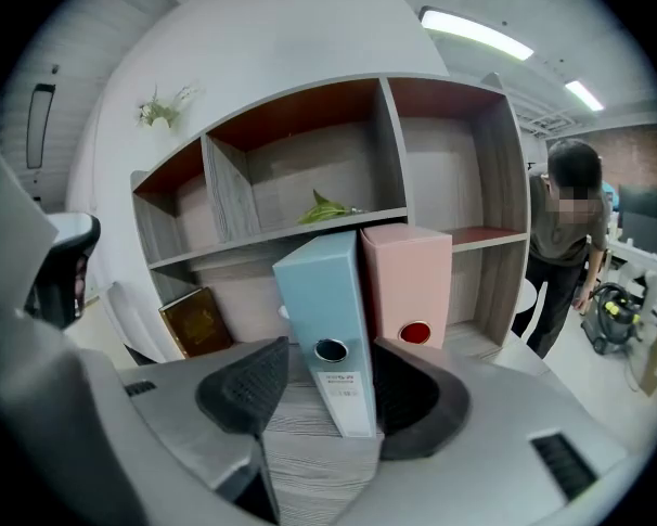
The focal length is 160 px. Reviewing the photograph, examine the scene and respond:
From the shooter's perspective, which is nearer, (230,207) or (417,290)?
(417,290)

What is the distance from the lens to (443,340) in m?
0.350

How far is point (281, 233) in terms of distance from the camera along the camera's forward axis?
23.8cm

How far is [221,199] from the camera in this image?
253 mm

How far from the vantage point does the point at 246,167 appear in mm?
330

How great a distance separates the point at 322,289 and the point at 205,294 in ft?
1.619

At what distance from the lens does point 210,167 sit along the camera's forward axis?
22.3cm

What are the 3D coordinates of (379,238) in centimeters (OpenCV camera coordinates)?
(4.4, -2.1, 13.4)

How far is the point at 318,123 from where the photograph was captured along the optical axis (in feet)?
0.885

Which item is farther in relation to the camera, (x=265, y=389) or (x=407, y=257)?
(x=407, y=257)

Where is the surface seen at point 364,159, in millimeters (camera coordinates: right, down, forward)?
(76, -217, 306)

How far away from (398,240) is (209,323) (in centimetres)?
56.2

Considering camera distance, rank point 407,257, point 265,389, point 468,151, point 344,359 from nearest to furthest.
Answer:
point 265,389, point 407,257, point 344,359, point 468,151

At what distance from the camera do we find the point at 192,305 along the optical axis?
1.258ft

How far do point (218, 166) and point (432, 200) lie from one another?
43.8cm

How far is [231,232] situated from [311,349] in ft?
0.836

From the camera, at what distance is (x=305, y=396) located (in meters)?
0.297

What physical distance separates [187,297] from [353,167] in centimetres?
54.2

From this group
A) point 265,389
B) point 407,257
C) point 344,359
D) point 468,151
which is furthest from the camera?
point 468,151

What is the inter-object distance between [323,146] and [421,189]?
9.04 inches

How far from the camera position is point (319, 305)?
0.378 ft

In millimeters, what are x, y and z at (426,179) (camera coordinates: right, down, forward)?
(212, -182, 299)

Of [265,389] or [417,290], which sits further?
[417,290]
